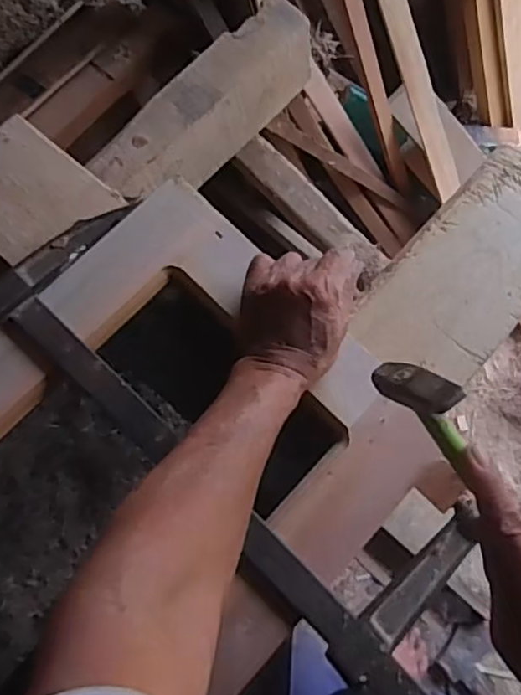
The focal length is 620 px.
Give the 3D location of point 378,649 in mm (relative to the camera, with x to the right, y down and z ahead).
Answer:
(90, 223, 489)

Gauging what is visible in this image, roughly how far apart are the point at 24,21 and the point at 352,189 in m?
0.589

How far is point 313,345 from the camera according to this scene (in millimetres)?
492

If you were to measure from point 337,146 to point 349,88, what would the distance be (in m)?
0.111

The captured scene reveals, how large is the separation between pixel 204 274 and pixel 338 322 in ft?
0.448

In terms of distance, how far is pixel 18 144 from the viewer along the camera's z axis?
0.626m

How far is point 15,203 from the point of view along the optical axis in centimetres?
61.4

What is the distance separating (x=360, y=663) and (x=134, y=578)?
0.246m

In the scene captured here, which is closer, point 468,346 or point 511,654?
point 511,654

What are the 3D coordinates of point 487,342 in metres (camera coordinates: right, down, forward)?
(0.230, -0.006, 0.610)

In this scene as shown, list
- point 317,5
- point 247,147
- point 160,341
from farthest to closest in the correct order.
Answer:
point 317,5 → point 247,147 → point 160,341

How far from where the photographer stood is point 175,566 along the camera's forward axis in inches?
13.43

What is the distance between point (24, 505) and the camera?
1169 millimetres

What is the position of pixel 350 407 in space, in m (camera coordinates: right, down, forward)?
(0.077, 0.049, 0.531)

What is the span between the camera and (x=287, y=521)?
51.7 cm

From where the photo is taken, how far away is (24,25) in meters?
0.824

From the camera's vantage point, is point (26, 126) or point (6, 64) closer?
point (26, 126)

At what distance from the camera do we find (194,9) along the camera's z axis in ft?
2.458

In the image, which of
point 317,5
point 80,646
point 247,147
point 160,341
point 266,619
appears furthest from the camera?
point 317,5

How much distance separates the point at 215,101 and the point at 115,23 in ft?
0.777

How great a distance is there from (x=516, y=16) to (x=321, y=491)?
97.4cm

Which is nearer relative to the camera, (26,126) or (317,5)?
(26,126)

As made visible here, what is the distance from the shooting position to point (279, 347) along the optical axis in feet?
1.616
